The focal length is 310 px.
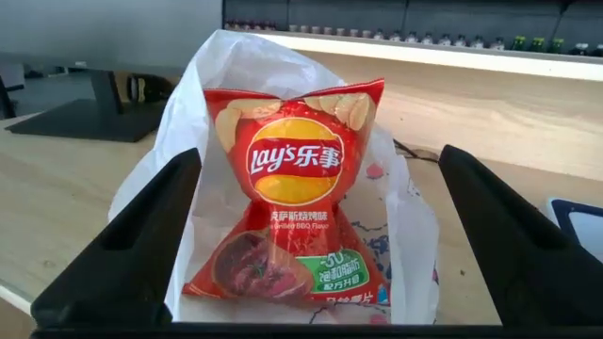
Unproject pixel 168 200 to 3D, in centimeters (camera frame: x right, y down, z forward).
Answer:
(-3.9, 0.9, 9.0)

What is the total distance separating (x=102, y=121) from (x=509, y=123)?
2.382 feet

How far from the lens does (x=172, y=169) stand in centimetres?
10.2

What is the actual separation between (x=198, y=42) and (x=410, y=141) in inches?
16.32

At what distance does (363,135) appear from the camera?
0.257 m

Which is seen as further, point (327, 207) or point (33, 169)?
point (33, 169)

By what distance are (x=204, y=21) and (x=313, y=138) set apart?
1.297 feet

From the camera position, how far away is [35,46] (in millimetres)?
568

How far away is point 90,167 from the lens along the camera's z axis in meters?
0.452

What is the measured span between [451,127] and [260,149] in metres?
0.433

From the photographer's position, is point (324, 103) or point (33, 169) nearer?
point (324, 103)

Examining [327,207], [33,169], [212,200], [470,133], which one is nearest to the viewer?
[327,207]

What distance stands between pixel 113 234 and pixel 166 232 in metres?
0.014

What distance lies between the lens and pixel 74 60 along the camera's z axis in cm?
55.8

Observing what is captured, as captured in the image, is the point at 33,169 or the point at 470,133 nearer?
the point at 33,169

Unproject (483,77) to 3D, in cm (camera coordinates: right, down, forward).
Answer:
(29.2, -14.6, 49.2)

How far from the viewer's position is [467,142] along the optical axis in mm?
543

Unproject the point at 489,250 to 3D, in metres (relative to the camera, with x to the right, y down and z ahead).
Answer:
(0.054, 0.024, 0.088)

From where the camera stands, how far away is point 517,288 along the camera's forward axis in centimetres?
7.6

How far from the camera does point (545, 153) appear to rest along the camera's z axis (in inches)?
19.92

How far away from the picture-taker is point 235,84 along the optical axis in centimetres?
29.9

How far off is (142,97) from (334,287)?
666 mm

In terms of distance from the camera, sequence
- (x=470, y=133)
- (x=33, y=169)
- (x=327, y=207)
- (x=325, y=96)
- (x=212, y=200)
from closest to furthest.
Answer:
(x=327, y=207), (x=325, y=96), (x=212, y=200), (x=33, y=169), (x=470, y=133)
